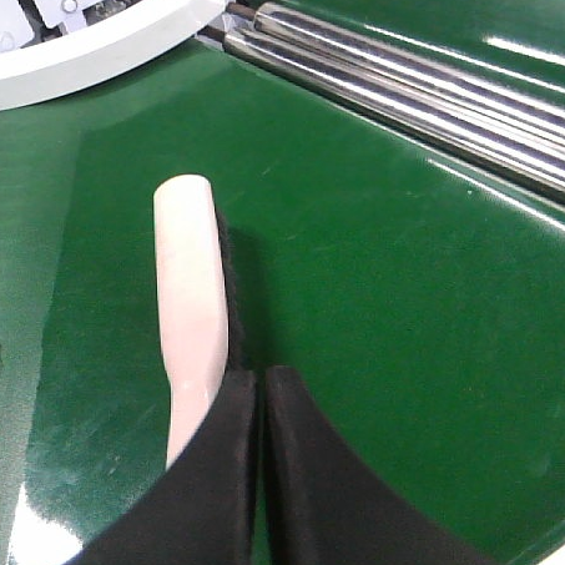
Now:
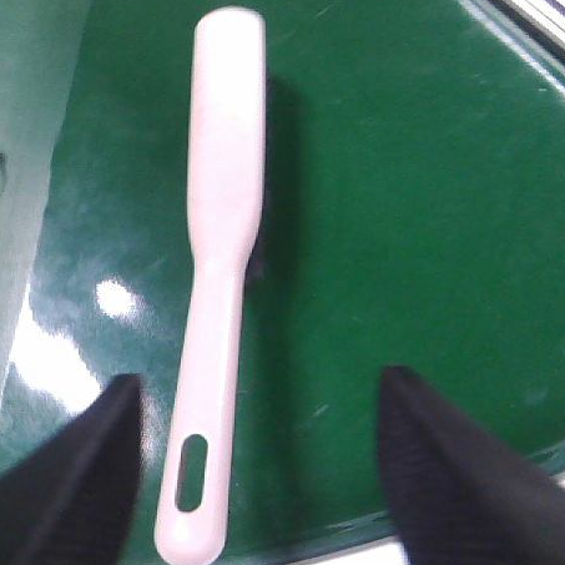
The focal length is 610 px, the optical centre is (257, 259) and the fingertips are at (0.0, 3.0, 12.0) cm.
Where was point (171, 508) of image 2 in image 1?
out of view
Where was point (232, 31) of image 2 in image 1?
[183, 190]
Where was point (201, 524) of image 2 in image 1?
out of view
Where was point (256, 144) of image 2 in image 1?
[216, 275]
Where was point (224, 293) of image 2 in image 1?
[200, 408]
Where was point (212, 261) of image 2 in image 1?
[187, 383]
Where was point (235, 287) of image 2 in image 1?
[210, 403]
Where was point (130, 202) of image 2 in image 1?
[116, 362]
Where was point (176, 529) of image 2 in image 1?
out of view
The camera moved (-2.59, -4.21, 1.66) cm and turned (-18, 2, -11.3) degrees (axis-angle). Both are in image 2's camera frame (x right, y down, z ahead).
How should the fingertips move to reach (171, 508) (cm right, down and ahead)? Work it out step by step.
In image 1: out of view, so can't triangulate
Depth by eye ≈ 22.0 cm
Right of the camera = (x − centre x) × depth / focal length = (171 − 257) × 22.0 / 610 = -3.1 cm
Down from the camera = (y − centre y) × depth / focal length = (508 − 259) × 22.0 / 610 = 9.0 cm
From the fingertips = (right, down, depth) − fingertips = (-3.1, 9.0, 22.0) − (0.0, 3.0, 12.0) = (-3.1, 6.0, 10.0) cm
Would the fingertips close on that exact spot? no
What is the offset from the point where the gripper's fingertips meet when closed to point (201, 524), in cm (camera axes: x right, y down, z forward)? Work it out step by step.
In image 1: out of view, so can't triangulate
Depth by eye ≈ 21.6 cm
Right of the camera = (x − centre x) × depth / focal length = (201 − 257) × 21.6 / 610 = -2.0 cm
Down from the camera = (y − centre y) × depth / focal length = (524 − 259) × 21.6 / 610 = 9.4 cm
From the fingertips = (right, down, depth) − fingertips = (-2.0, 9.4, 21.6) − (0.0, 3.0, 12.0) = (-2.0, 6.4, 9.6) cm
Would the fingertips close on that exact spot? no
